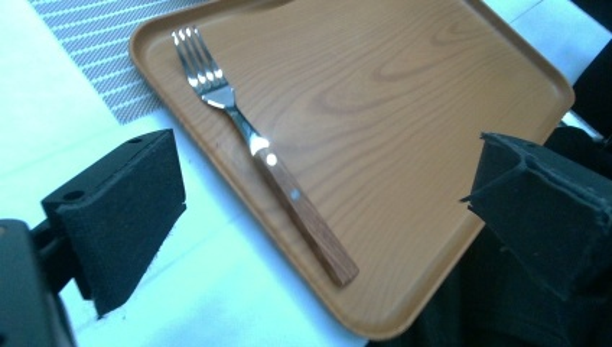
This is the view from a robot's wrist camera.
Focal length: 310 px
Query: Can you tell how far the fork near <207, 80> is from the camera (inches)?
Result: 9in
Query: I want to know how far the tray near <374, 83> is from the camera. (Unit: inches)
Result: 11in
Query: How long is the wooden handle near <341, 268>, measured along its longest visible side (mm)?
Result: 101mm
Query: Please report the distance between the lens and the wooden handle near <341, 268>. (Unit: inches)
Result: 8in
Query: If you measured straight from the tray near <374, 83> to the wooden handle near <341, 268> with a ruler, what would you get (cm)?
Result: 16cm
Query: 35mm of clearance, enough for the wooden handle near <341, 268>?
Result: Yes
